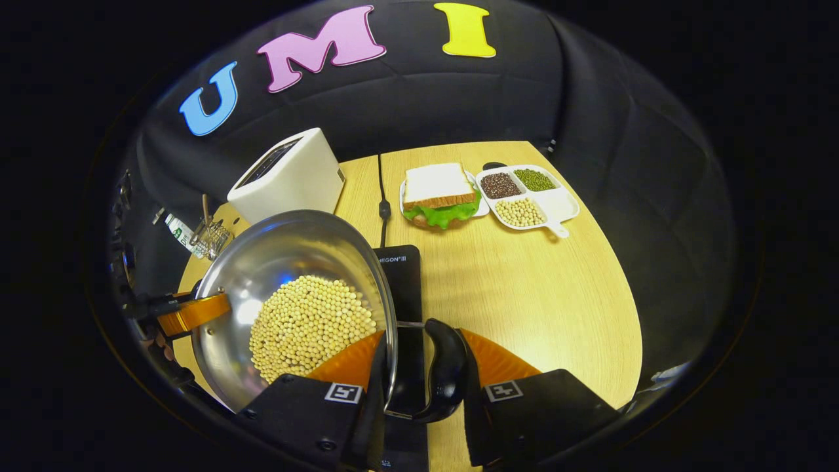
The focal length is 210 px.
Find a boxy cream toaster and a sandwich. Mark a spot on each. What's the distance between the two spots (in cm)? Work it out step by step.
Boxy cream toaster: pixel (292, 181), depth ≈ 25.1 cm
Sandwich: pixel (441, 198), depth ≈ 27.5 cm
Gap across the image ≈ 21.3 cm
Depth gap = 27.5 - 25.1 = 2.4 cm
Straight-line distance = sqrt(gap across the image^2 + depth gap^2) = sqrt(21.3^2 + 2.4^2) = 21.4 cm
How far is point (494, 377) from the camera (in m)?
0.070
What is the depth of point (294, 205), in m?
0.266
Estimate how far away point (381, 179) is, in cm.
41.0
